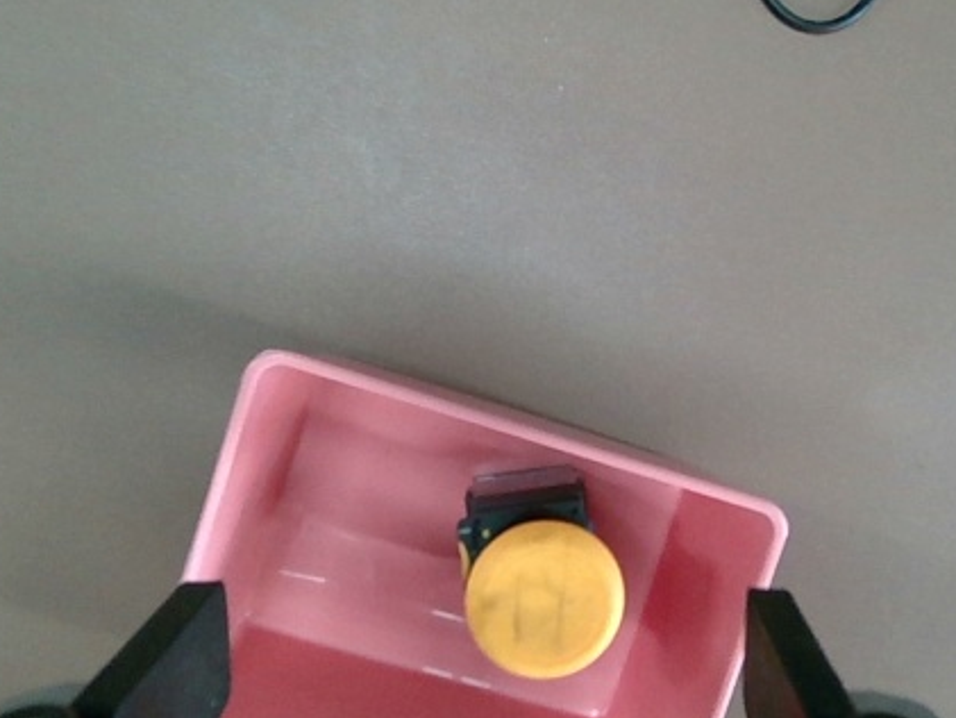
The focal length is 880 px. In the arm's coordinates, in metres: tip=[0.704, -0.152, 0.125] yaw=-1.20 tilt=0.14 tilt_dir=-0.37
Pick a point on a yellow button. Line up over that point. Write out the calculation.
Yellow button: pixel (543, 598)
Spot straight below the gripper: (482, 491)
Gap right in the image ≈ 0.014 m
Gap up in the image ≈ -0.015 m
Image right, in the arm's axes = (cos(yaw), sin(yaw)) = (cos(-1.20), sin(-1.20)) = (0.362, -0.932)
Image up, in the arm's axes = (-sin(yaw), cos(yaw)) = (0.932, 0.362)
Move = gap right × image right + gap up × image up = 0.014 × (0.362, -0.932) + (-0.015) × (0.932, 0.362) = (-0.009, -0.018) m
Goal = tip + move = (0.704, -0.152) + (-0.009, -0.018) = (0.695, -0.170) m
Length of the move = √((-0.009)² + (-0.018)²) = 0.02012 m
Already lined up (within 0.02 m)? 0.02012 ≥ 0.02, so no
